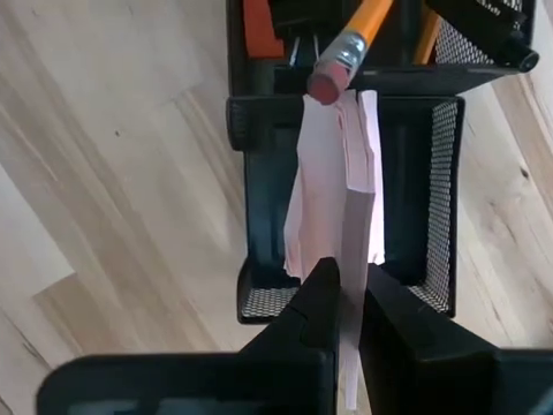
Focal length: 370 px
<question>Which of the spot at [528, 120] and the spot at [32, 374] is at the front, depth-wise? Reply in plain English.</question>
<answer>It looks like the spot at [528, 120] is nearer.</answer>
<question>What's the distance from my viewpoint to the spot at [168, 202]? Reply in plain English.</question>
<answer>Close to 22 centimetres.</answer>
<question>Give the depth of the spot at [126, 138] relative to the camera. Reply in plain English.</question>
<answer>21 centimetres.</answer>
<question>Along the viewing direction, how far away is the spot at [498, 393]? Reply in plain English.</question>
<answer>I'd estimate 3 centimetres.</answer>
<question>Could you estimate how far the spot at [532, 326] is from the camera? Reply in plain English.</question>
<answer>It's roughly 21 centimetres from the lens.</answer>
